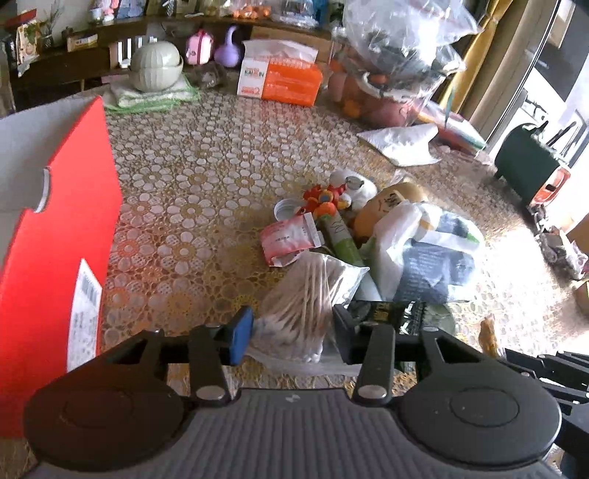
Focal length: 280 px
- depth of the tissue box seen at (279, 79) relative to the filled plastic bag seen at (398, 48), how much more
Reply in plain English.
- Estimated 66 mm.
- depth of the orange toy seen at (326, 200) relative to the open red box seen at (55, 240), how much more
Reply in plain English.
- Estimated 140 mm.
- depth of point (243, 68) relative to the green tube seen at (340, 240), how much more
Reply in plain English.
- Estimated 126 mm.
